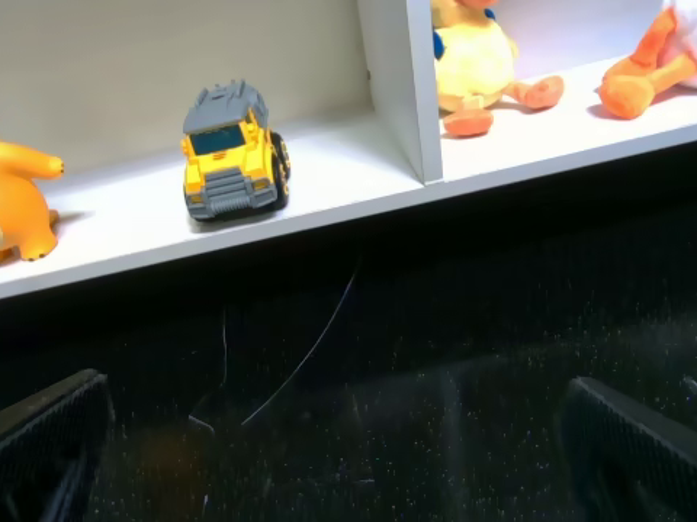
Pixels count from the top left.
Camera distance of the yellow truck located at (233,152)?
Answer:
0.283 m.
Distance of the spot at (224,419) relative to the yellow truck located at (233,152)?
Answer:
0.166 m.
Estimate how far the spot at (426,348) lies from the spot at (450,396) in the physical scene.
Answer:
0.042 m.
